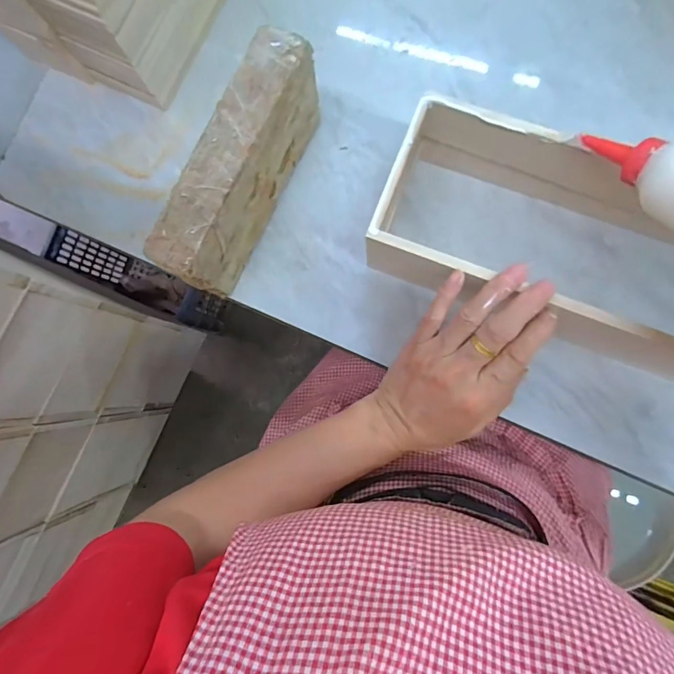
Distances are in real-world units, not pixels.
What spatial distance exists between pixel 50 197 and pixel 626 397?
605mm

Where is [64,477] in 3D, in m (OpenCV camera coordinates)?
(-0.296, 0.153, 0.453)

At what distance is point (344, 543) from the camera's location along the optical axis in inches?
8.16

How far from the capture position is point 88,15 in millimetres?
335

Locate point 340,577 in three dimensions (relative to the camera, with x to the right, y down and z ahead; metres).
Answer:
(0.002, 0.109, 0.189)

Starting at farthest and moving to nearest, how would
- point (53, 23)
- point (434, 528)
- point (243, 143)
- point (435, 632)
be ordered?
point (53, 23), point (243, 143), point (434, 528), point (435, 632)

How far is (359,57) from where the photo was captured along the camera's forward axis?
42.9 centimetres

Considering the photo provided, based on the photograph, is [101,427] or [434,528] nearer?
[434,528]

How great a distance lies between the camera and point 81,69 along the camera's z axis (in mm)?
425

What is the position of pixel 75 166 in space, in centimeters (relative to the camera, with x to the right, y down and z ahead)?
(-27.8, -18.2, 44.3)

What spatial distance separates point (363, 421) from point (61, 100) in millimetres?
468

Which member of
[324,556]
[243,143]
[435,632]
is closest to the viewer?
[435,632]

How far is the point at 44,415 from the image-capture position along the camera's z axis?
0.388 meters

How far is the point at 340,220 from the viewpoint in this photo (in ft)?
1.339

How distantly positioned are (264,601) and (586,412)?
0.326m

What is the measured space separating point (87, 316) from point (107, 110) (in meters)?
0.234

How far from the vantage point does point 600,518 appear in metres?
0.447

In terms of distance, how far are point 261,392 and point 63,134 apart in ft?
2.364

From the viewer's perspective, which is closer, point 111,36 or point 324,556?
point 324,556

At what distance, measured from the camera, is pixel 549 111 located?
401mm

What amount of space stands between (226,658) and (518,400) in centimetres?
30.9

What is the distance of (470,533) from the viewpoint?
22.0cm
